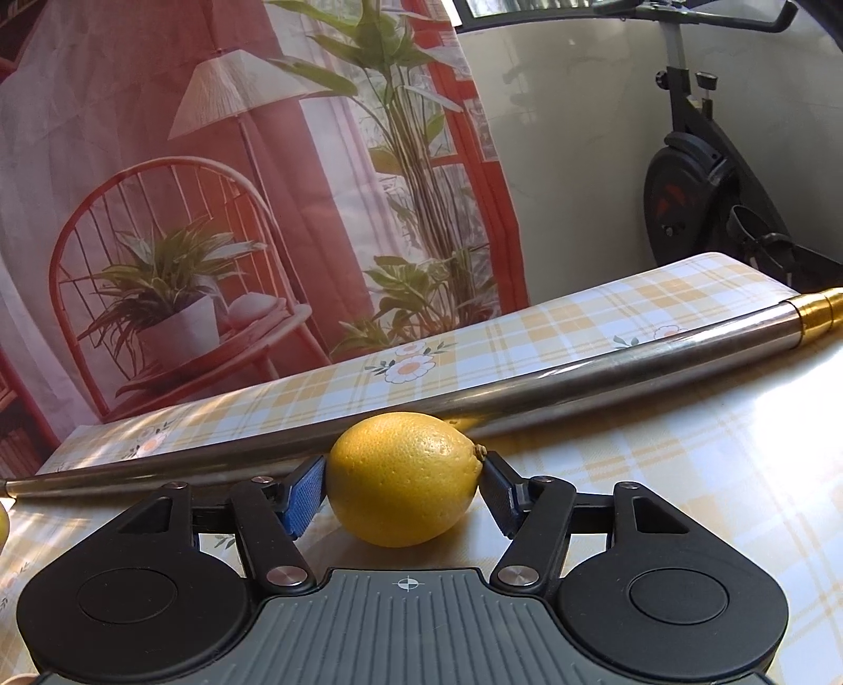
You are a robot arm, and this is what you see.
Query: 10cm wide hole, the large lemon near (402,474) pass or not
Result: yes
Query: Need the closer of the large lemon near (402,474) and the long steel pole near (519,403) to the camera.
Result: the large lemon
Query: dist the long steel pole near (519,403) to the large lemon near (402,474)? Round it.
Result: 8cm
